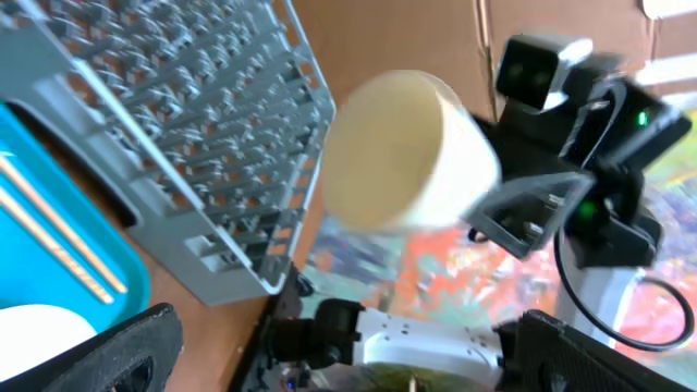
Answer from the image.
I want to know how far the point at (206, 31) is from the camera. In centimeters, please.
Approximately 53.0 centimetres.
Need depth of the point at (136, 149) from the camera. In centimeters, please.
Approximately 32.3 centimetres.
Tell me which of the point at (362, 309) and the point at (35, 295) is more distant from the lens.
The point at (362, 309).
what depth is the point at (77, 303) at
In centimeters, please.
Approximately 32.4 centimetres.
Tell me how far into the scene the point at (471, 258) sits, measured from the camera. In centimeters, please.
Approximately 110.0 centimetres.
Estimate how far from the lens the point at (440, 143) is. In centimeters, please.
Approximately 13.6 centimetres.
